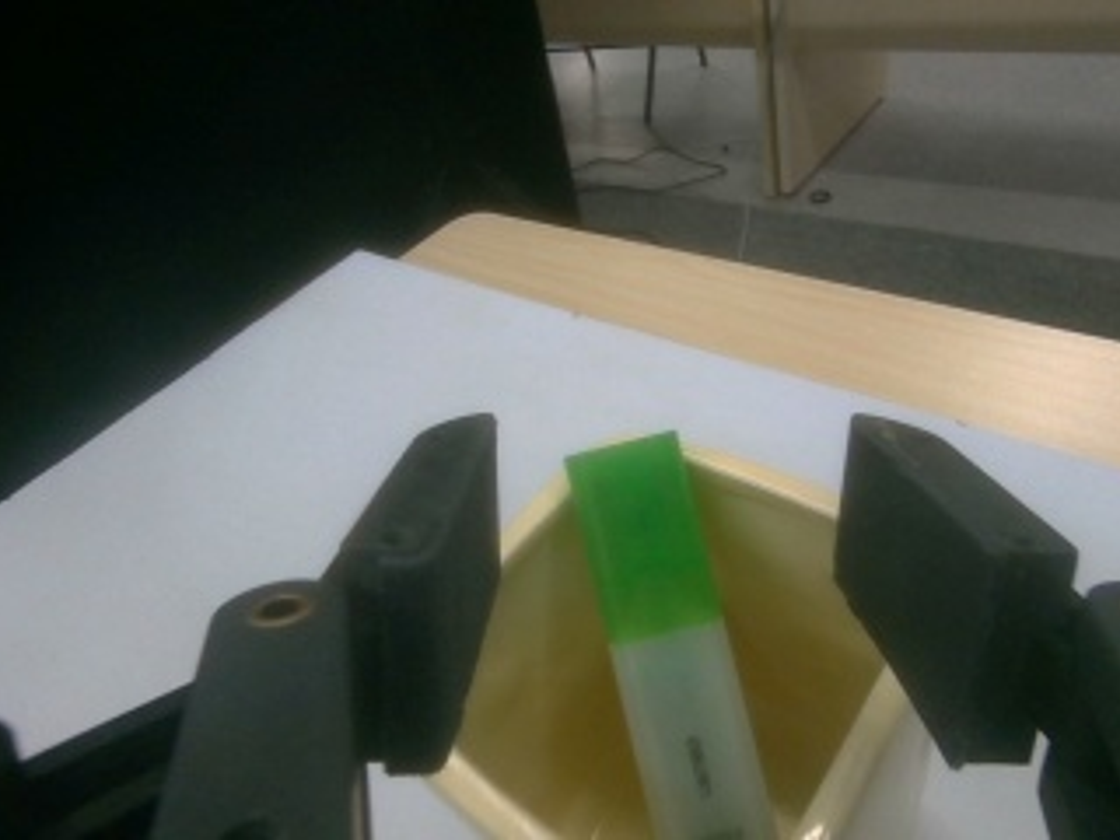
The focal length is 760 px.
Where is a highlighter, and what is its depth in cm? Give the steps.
Position in the image: (631, 477)
Edges: (615, 659), (727, 632)
Apparent size = √((727 - 615)² + (659 - 632)²) = 115 px
True size ≈ 2.3 cm
Distance from the camera = focal length × true size / apparent size = 760 × 2.3 / 115 = 15.2 cm
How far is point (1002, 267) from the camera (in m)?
1.445
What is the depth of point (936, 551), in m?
0.078
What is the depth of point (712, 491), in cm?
16.5
